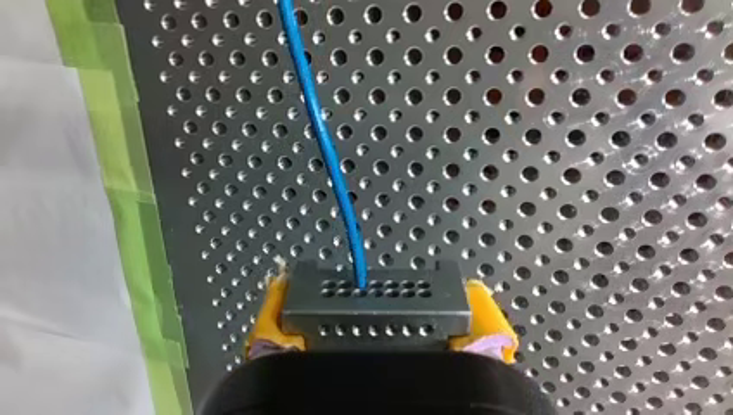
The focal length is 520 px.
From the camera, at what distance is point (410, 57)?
10.52 inches

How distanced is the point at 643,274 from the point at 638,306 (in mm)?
21

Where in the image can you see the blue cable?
[324,140]

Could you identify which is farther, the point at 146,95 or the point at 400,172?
the point at 146,95

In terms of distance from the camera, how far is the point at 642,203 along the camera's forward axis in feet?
0.862

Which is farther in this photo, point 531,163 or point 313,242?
point 313,242

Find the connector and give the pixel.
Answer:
(376,294)

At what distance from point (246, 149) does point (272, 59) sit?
5.7 centimetres

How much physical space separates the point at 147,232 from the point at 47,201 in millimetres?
92

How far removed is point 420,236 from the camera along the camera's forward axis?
0.310 metres

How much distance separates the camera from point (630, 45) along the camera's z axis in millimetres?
236

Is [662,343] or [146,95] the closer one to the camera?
[662,343]

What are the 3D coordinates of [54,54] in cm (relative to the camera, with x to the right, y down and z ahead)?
(-19.7, -10.5, 32.7)

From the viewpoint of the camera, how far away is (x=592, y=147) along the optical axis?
0.258m

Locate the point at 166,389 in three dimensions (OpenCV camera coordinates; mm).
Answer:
(-171, 142, 442)

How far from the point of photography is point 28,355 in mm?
505

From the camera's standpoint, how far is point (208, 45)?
0.963ft

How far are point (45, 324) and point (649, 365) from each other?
483 mm

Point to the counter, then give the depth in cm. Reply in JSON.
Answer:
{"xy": [560, 173], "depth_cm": 26.8}

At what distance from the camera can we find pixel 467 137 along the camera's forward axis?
27.4 centimetres

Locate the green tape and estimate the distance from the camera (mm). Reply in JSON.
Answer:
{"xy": [111, 173], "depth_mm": 356}
